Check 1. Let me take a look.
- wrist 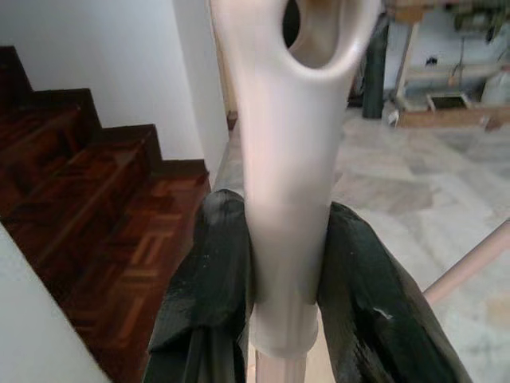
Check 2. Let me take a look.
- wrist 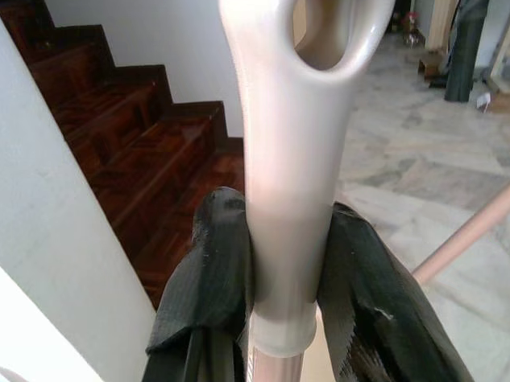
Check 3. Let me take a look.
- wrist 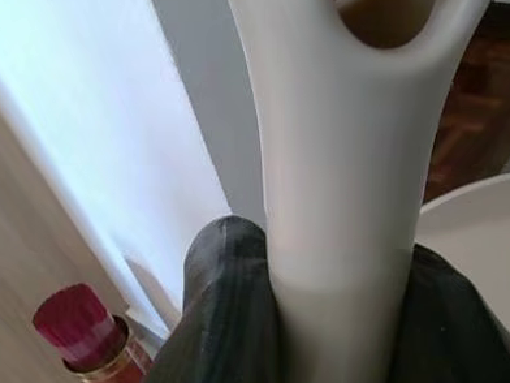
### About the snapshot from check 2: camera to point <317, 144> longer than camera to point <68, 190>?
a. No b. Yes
a

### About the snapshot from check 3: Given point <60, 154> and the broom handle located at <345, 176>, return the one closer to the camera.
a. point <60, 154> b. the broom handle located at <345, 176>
b

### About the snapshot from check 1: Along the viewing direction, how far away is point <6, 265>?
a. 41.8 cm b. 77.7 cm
a

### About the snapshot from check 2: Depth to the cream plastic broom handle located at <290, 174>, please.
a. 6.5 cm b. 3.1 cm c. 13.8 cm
a

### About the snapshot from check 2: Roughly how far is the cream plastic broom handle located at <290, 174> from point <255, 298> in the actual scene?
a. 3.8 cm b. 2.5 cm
a

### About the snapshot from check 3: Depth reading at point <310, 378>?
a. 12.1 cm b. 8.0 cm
b

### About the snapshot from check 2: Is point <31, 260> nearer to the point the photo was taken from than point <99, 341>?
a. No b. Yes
b

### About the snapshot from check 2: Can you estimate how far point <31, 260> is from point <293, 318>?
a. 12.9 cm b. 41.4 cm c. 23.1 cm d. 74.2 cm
b

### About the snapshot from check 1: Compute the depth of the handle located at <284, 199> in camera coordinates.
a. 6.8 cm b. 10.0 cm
a

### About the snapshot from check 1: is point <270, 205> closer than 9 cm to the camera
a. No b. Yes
b

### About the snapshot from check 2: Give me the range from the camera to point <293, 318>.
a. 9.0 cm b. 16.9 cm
a

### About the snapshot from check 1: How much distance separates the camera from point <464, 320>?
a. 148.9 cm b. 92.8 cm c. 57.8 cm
b

